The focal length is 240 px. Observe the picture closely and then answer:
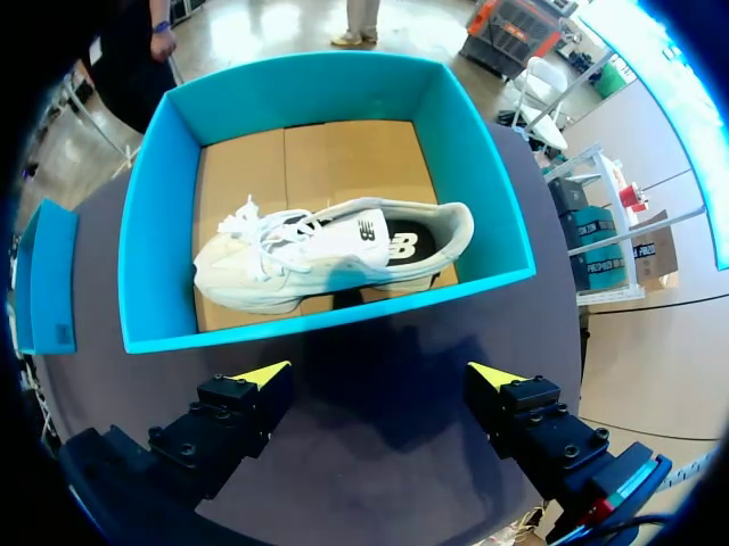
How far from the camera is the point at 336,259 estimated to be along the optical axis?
0.18 meters

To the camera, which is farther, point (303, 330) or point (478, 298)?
point (478, 298)

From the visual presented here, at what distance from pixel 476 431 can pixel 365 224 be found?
1.140ft

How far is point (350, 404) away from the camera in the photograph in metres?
0.27

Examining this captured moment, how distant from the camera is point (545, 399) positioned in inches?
2.45

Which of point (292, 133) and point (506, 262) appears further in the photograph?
point (292, 133)

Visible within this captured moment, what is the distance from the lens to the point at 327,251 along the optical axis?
7.43 inches

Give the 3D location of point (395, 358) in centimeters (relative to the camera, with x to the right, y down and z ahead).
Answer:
(2.0, 10.0, 29.2)

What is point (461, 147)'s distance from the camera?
0.815ft

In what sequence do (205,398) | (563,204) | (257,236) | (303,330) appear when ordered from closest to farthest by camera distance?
(205,398), (303,330), (257,236), (563,204)

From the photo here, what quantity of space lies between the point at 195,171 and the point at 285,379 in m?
0.35

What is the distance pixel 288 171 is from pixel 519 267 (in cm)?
30.6

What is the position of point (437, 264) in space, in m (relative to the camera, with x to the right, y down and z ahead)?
(0.053, -0.014, 0.218)

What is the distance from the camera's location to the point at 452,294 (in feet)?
0.55

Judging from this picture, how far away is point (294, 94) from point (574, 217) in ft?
4.73

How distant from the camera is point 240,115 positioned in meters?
0.23

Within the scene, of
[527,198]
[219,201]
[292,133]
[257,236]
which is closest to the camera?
[257,236]

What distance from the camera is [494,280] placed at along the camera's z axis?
17.9 centimetres

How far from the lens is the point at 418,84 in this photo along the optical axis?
25.6 cm

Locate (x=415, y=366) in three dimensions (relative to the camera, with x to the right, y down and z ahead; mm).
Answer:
(45, 114, 296)

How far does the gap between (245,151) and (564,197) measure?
1.50m

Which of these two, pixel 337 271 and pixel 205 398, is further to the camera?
pixel 337 271

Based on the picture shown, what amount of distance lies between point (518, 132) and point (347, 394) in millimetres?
644
